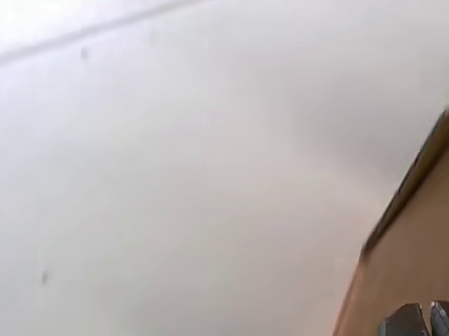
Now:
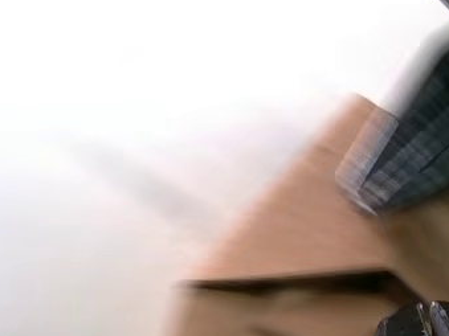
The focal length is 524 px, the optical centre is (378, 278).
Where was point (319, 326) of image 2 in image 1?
out of view
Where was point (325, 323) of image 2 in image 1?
out of view
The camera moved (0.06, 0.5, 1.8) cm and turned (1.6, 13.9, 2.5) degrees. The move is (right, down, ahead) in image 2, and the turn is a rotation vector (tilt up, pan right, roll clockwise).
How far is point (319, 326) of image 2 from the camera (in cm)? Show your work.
Match in image 1: out of view, so can't triangulate
Estimated depth ≈ 10.6 cm
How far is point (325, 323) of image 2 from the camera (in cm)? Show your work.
Match in image 1: out of view, so can't triangulate
Estimated depth ≈ 10.7 cm
